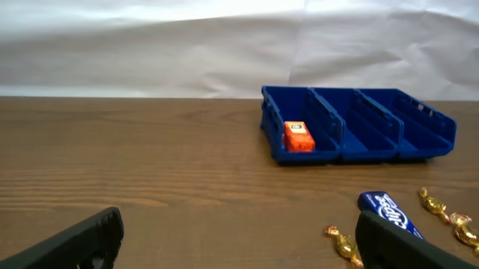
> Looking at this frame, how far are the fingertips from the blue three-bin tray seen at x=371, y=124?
approx. 43.3 cm
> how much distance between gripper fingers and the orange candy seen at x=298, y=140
approx. 31.2 cm
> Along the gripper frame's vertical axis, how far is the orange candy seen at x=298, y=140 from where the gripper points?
10.9 cm down
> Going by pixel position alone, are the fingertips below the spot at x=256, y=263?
no
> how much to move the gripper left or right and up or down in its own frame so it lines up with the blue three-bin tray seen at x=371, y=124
23.0 cm right, then 10.7 cm down
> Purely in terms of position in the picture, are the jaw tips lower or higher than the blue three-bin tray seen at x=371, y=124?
lower
